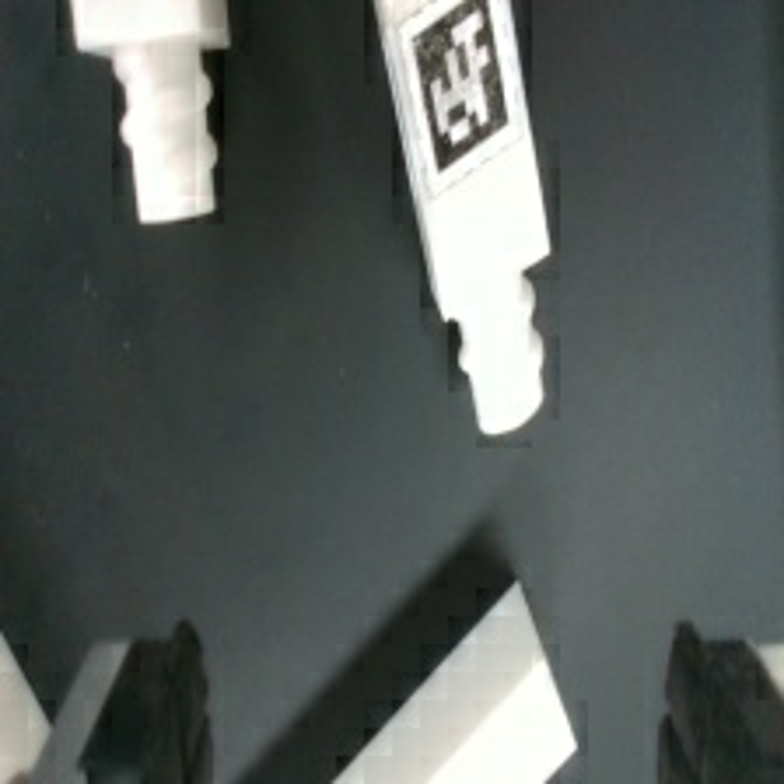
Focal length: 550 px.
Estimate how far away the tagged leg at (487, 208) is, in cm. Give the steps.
True span: about 3.1 cm
Edges: (418, 221), (539, 200)
Span in pixels = sqrt((539 - 418)^2 + (221 - 200)^2) = 123 px
Depth = focal length * true span / span in pixels = 550 * 3.1 / 123 = 13.9 cm
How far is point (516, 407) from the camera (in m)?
0.156
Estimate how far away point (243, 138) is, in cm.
16.6
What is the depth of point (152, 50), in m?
0.136
